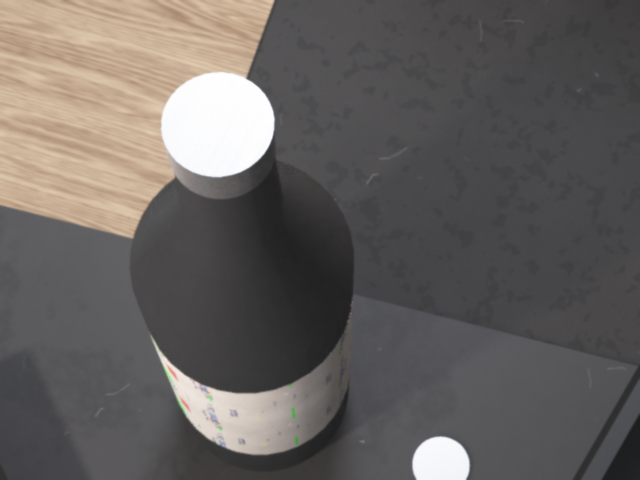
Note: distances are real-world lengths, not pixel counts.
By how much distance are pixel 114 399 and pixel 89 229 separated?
83 millimetres

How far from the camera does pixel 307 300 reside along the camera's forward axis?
1.621 ft

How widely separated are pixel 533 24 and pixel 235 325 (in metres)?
0.33

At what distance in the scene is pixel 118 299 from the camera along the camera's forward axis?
0.71 metres

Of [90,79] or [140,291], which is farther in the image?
[90,79]

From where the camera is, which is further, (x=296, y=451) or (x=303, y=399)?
(x=296, y=451)

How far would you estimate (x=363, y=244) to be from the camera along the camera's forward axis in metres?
0.72

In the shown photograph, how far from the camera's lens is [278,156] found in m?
0.73

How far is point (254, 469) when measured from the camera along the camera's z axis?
67.7 cm

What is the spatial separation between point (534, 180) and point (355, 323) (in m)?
0.11

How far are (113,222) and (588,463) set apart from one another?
100.4cm

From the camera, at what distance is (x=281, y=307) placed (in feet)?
1.60

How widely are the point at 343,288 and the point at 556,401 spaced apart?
214mm

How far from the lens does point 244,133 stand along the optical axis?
408 millimetres

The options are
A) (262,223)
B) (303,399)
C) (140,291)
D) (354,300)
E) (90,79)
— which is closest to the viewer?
(262,223)

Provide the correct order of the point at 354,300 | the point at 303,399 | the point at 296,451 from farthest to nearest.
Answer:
the point at 354,300
the point at 296,451
the point at 303,399

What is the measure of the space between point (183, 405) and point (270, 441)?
38 millimetres

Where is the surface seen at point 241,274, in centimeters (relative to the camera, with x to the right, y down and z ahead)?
(-2.4, 1.1, 47.1)

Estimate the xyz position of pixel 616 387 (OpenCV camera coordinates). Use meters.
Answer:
(0.134, 0.067, 0.692)

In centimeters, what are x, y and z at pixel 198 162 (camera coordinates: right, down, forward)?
(-3.2, -2.1, 40.5)

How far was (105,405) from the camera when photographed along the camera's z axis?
0.69m

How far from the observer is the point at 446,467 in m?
0.68

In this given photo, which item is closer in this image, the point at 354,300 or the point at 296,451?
the point at 296,451
